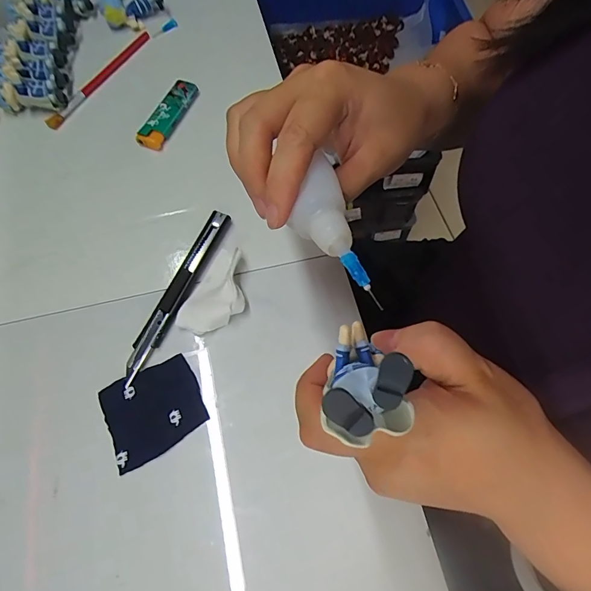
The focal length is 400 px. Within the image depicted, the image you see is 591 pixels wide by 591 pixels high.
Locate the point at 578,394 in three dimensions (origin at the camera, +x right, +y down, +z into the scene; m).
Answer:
(0.116, 0.041, 0.163)

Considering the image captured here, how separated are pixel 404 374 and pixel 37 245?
308 millimetres

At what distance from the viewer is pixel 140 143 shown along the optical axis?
0.353 meters

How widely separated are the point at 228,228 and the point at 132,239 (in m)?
0.083

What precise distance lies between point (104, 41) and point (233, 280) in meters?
0.325

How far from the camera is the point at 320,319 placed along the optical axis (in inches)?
11.32

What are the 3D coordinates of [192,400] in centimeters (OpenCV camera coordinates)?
(-6.9, 7.0, 26.7)

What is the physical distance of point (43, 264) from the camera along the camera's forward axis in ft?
1.019

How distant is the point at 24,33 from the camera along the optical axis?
1.233ft

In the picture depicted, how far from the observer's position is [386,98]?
0.191m

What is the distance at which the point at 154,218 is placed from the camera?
329 millimetres

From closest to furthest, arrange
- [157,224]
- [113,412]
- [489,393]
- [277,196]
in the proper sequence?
[489,393], [277,196], [113,412], [157,224]

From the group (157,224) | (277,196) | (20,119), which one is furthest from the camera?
(20,119)

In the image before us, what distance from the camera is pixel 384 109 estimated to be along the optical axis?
7.56 inches

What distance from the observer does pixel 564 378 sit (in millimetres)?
169

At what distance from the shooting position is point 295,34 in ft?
3.387

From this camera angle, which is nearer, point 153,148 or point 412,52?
point 153,148

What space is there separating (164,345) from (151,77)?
0.328m

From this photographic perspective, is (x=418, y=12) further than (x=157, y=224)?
Yes

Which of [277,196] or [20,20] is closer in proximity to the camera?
[277,196]

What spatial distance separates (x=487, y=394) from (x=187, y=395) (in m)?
0.190

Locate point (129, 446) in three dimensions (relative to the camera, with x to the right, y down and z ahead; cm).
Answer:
(-10.6, 9.7, 25.5)
